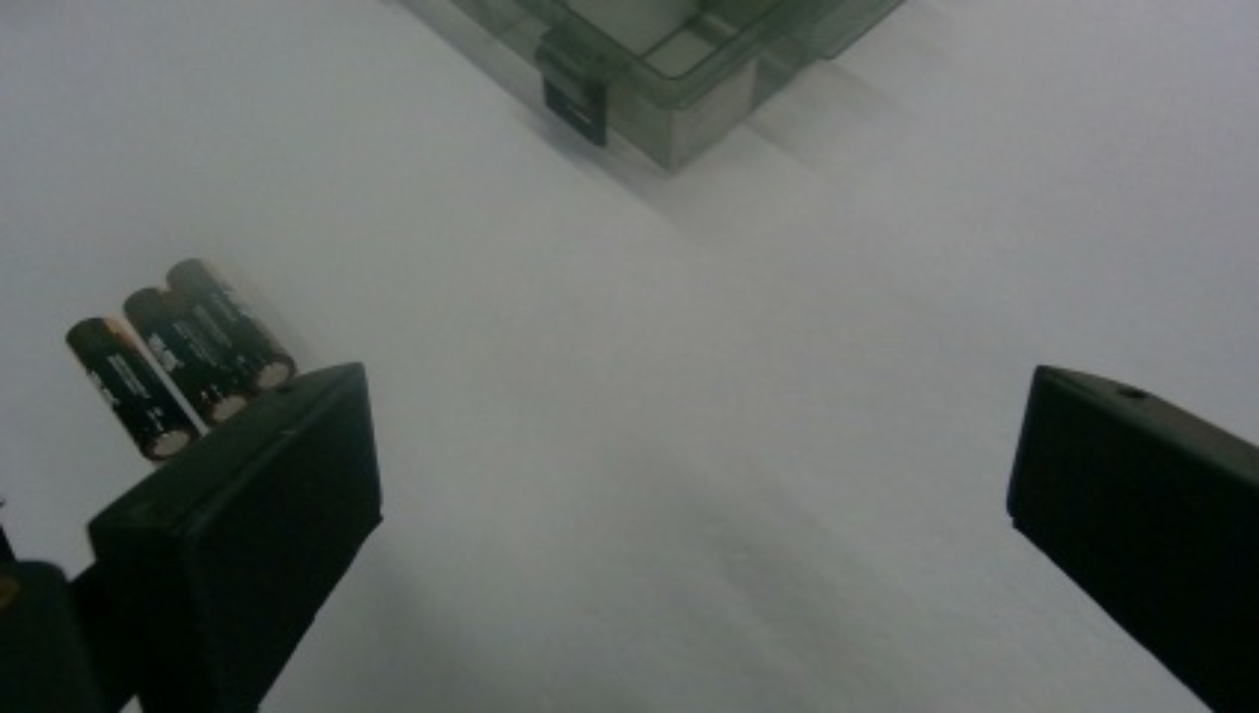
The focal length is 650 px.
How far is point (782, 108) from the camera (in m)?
0.221
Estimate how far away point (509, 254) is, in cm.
20.4
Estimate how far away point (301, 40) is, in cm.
24.8
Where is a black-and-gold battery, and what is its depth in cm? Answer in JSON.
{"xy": [185, 352], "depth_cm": 18.0}
